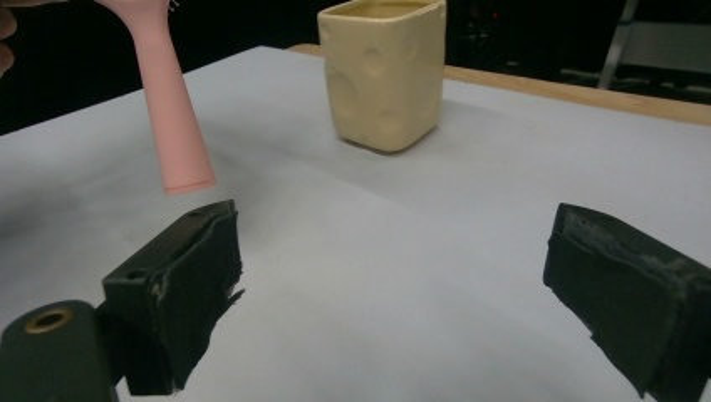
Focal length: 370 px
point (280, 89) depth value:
47.3 cm.
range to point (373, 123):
30.0 cm.
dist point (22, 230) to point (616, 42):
173.6 cm.
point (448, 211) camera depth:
25.4 cm.
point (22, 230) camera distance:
28.7 cm.
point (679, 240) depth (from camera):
21.4 cm.
